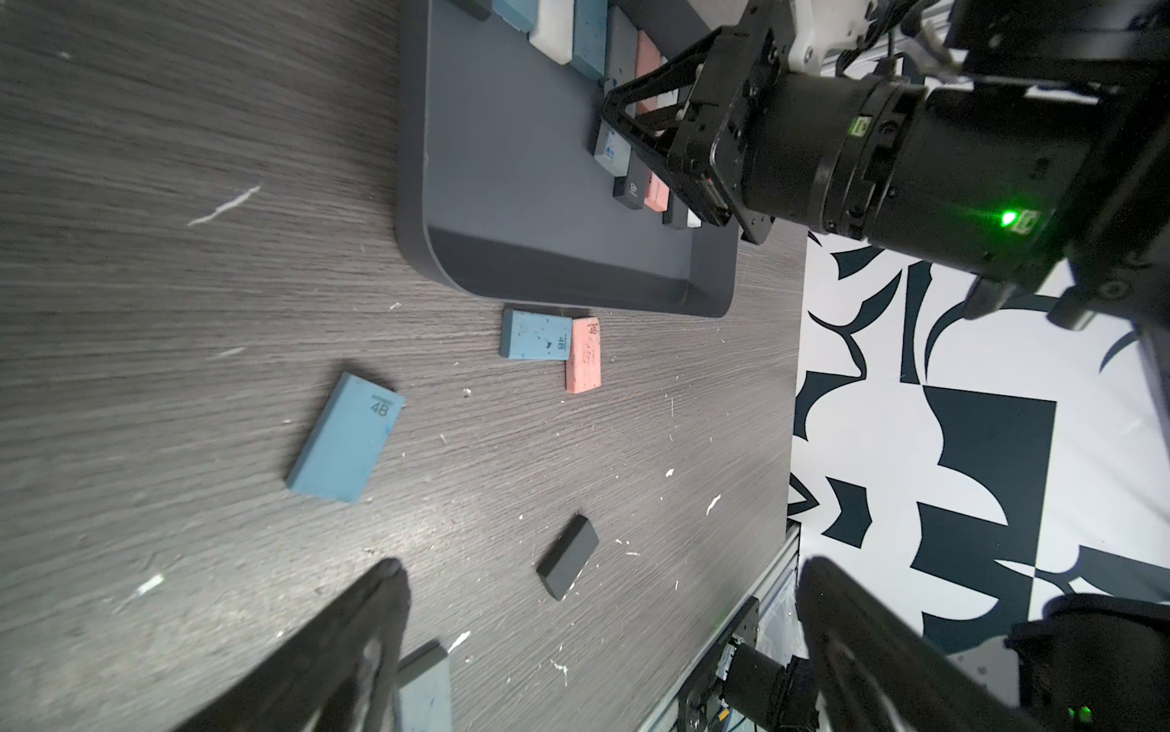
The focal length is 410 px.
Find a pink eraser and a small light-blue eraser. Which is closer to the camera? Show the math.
Pink eraser: pixel (582, 369), depth ≈ 26.2 cm
Small light-blue eraser: pixel (355, 423), depth ≈ 16.3 cm
Comparison: 16.3 < 26.2
Closer to the camera: small light-blue eraser
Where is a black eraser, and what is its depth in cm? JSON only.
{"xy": [558, 570], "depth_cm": 26.1}
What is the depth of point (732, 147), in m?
0.17
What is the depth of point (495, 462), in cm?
22.7
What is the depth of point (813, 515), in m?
0.71
